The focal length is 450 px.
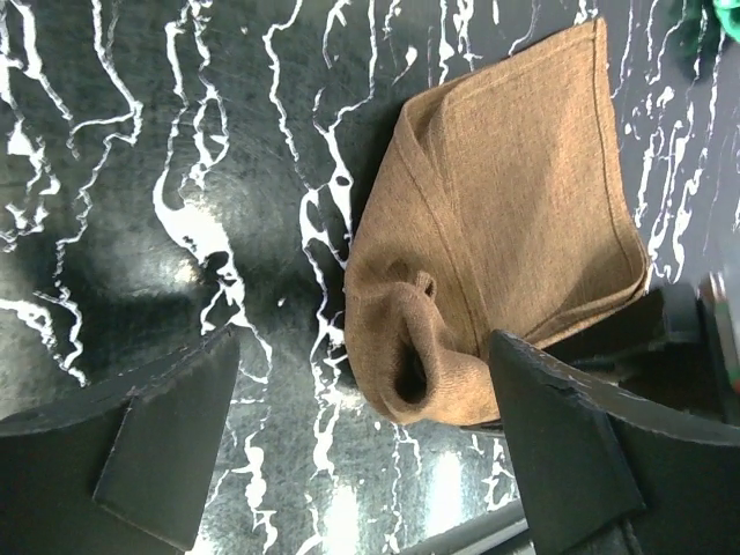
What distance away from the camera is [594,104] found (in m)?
0.272

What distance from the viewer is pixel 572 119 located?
0.868 ft

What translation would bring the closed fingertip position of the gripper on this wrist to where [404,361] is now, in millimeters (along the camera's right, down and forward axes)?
(15, 14, 38)

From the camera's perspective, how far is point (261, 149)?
0.560ft

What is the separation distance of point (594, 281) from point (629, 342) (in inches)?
5.78

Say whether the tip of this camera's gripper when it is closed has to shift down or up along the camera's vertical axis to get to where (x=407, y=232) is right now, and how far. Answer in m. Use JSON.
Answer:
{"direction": "up", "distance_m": 0.041}

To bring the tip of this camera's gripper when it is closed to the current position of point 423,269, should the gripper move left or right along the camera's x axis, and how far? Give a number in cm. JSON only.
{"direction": "right", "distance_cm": 2.6}

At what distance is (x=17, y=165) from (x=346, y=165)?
11.2 centimetres

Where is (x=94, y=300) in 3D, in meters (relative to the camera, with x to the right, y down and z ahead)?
(-0.092, 0.006, 0.149)

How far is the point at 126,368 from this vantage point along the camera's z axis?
0.517 ft

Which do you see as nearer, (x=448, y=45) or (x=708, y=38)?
(x=448, y=45)

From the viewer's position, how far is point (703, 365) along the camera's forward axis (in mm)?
147

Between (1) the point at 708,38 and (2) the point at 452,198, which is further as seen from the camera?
(1) the point at 708,38

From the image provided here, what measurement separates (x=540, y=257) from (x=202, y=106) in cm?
20.5

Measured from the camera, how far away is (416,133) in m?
0.203

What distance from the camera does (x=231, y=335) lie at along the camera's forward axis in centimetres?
13.5

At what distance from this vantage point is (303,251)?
18.8cm

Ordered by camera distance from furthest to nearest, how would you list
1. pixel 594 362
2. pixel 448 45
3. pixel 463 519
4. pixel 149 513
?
1. pixel 463 519
2. pixel 448 45
3. pixel 594 362
4. pixel 149 513

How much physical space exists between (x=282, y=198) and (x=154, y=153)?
0.048 metres

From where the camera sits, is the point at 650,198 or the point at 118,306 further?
the point at 650,198

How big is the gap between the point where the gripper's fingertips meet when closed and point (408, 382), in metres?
0.049

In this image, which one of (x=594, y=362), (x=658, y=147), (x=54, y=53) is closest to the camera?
(x=54, y=53)

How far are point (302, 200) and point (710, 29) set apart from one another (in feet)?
1.200

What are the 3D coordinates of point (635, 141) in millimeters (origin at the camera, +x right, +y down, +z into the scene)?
(184, -98, 312)

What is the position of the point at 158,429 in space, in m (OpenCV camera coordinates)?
(-0.042, 0.029, 0.088)

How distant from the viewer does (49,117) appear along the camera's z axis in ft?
0.439
